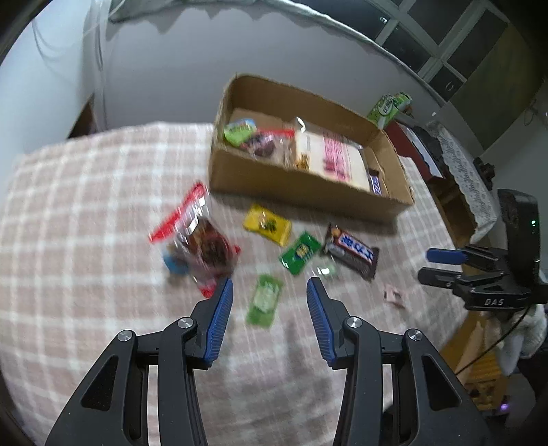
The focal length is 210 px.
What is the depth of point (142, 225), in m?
0.173
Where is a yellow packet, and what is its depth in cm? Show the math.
Position in the image: (267, 225)
Endpoints: (246, 215), (289, 235)
Size in pixels = √((289 - 246)² + (235 - 215)²) = 47 px
Real size ≈ 4.9 cm
Depth = focal length × real size / size in pixels = 210 × 4.9 / 47 = 21.9 cm
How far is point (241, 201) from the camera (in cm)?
21.9
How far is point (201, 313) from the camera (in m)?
0.085
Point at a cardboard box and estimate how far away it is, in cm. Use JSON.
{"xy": [294, 181], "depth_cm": 19.3}
